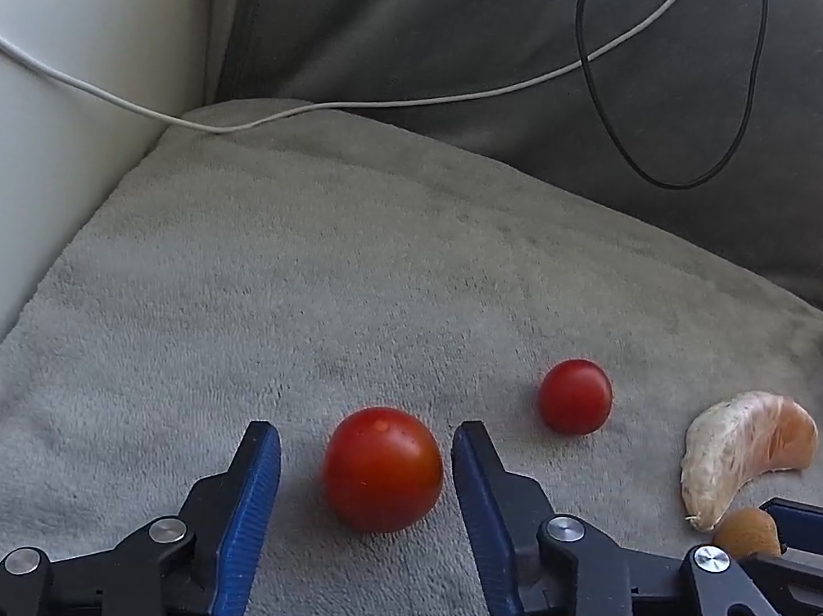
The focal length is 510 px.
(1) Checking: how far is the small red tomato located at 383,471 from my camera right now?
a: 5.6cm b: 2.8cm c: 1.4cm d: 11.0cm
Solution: d
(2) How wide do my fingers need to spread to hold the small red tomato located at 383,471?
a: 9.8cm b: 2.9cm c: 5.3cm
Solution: b
